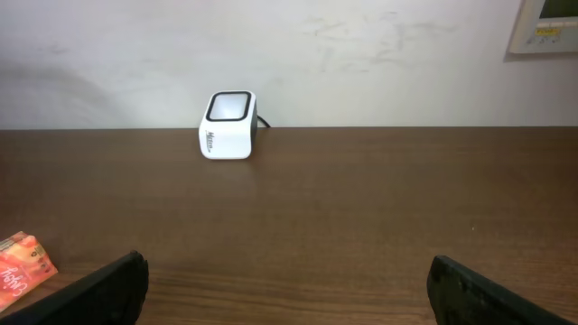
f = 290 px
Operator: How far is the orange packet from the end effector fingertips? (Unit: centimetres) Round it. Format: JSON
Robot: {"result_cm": 32}
